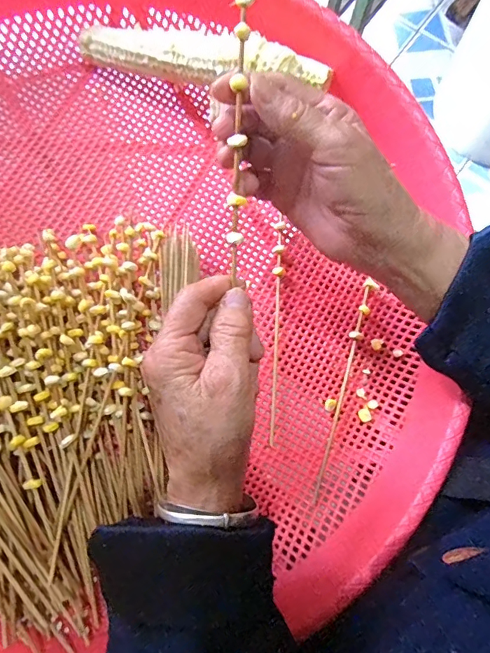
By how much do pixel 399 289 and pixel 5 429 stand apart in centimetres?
26.6

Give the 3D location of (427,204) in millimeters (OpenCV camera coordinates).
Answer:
(141, -94, 343)

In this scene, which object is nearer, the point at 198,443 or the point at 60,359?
the point at 198,443

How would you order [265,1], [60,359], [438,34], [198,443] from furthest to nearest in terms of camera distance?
[438,34], [265,1], [60,359], [198,443]

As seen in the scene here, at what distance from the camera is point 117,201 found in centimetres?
36.0

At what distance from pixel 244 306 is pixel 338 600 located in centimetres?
20.0

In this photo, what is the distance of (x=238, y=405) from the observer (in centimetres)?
22.1

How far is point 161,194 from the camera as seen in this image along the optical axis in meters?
0.37

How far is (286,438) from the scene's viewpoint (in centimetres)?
34.9

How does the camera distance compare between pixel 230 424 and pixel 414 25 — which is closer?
pixel 230 424

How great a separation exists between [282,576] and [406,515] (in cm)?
10.1

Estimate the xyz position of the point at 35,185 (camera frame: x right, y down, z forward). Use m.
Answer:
(-0.167, -0.112, 0.354)

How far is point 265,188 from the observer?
28.3 cm

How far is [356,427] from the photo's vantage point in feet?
1.18

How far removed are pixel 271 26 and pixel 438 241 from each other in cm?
23.4

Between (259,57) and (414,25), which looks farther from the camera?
(414,25)

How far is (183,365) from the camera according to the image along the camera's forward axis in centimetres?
22.5

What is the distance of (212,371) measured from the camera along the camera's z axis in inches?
8.75

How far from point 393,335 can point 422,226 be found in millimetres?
135

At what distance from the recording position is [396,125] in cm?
34.2

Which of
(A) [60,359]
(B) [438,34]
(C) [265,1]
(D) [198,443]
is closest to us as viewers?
(D) [198,443]

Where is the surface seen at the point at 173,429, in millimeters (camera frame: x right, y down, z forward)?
(-36, 51, 221)

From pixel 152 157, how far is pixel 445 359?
27.5cm
